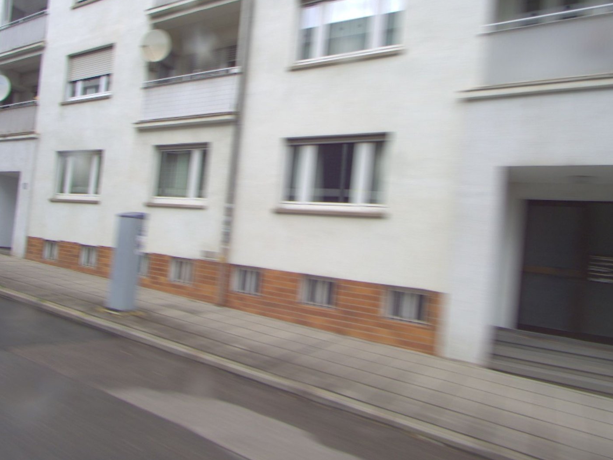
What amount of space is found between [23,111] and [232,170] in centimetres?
894

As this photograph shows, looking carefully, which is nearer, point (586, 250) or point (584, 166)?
point (584, 166)

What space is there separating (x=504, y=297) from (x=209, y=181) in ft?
20.5

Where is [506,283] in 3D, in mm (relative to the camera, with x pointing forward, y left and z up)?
(7516, -3401, -883)

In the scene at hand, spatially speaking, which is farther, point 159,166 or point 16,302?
point 159,166

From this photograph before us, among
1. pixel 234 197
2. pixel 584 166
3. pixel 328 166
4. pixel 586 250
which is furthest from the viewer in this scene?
pixel 328 166

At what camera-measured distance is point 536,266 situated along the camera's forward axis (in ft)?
24.6

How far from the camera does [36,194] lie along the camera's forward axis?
505 inches

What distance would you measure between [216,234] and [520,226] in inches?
231

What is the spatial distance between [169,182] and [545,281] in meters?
8.36

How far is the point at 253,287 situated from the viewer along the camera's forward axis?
9.45 m

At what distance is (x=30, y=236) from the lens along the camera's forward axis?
12805 millimetres

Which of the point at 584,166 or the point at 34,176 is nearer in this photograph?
the point at 584,166

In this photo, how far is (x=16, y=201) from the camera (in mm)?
15198

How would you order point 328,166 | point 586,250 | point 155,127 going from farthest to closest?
point 328,166
point 155,127
point 586,250

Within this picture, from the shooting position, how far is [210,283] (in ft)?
30.2

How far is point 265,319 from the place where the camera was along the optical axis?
832 centimetres

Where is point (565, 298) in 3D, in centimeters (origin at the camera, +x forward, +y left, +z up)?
(724, -423, -109)

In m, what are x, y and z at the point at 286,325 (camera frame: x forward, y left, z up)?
(7.97, 0.39, -1.72)

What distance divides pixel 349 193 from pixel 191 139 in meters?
5.25

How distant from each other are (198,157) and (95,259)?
4.15 metres

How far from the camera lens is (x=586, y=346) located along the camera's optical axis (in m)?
6.74

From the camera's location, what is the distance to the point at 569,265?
23.9ft
